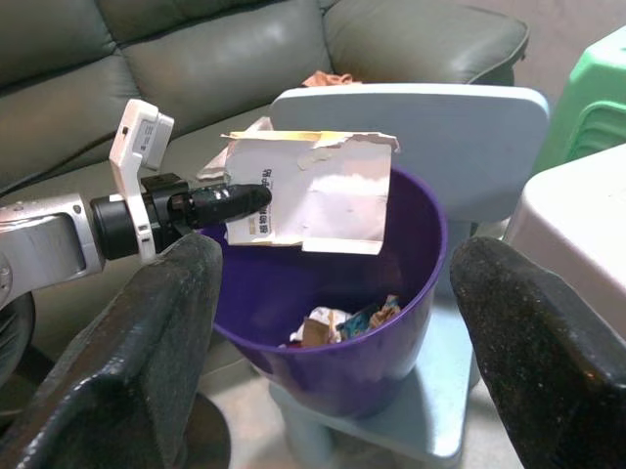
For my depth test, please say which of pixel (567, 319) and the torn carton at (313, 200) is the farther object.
Probably the torn carton at (313, 200).
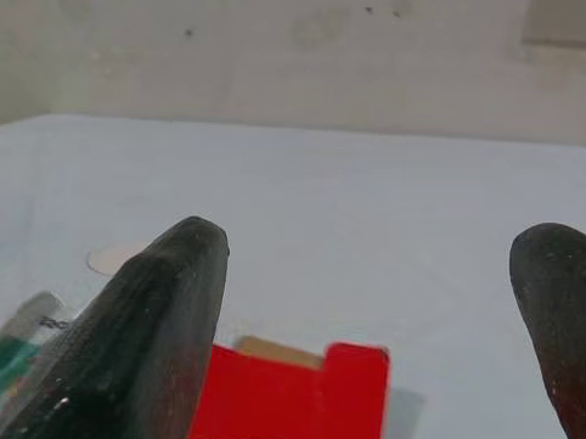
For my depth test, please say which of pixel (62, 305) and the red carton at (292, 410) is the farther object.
Probably pixel (62, 305).
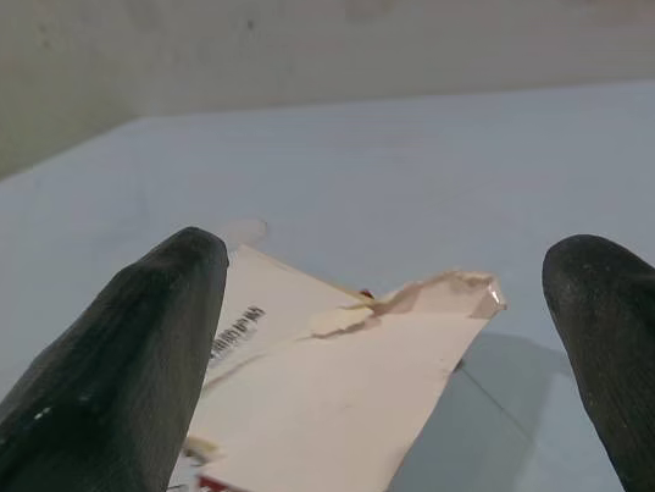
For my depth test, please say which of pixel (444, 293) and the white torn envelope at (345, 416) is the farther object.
Probably pixel (444, 293).
